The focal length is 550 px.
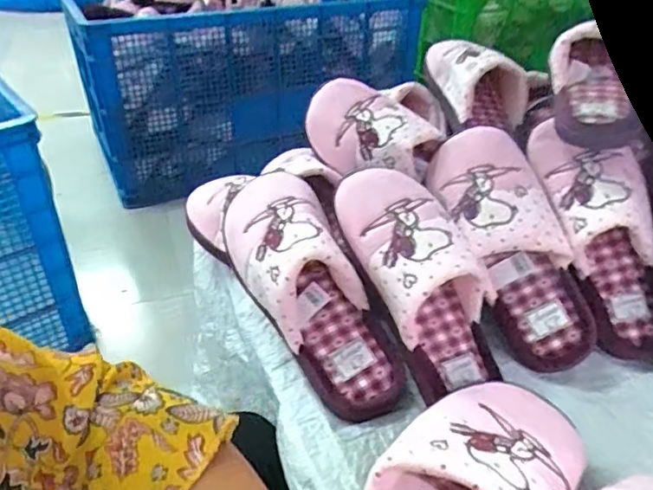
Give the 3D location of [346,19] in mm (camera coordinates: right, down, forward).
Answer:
(60, -667, 1625)

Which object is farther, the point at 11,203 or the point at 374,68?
the point at 374,68

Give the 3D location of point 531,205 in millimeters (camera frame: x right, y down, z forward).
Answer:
(189, -36, 508)

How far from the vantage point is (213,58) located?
153.0cm

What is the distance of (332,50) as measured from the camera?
66.35 inches

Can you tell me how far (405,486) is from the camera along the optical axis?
0.359 meters

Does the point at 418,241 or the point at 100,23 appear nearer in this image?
the point at 418,241

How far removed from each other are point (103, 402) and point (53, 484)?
0.040m

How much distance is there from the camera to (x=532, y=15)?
2029 millimetres

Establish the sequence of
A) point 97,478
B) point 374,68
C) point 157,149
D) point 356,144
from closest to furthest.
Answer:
point 97,478 < point 356,144 < point 157,149 < point 374,68

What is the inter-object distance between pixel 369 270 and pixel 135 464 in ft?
0.860

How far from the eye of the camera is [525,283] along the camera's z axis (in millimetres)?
512

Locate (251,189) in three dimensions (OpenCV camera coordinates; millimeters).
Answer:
(-72, -54, 527)

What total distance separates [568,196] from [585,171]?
0.029 meters

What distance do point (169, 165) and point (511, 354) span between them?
132.5cm

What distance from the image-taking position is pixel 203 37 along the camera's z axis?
57.44 inches

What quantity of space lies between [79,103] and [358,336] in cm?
233.3

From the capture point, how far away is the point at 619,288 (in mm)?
522

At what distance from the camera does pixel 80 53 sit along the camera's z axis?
1.389 meters

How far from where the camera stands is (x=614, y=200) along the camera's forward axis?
49.4cm

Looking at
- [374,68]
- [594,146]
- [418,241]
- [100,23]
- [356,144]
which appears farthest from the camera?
[374,68]

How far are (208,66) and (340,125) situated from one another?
109.5 centimetres

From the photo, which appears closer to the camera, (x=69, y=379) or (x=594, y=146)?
(x=69, y=379)
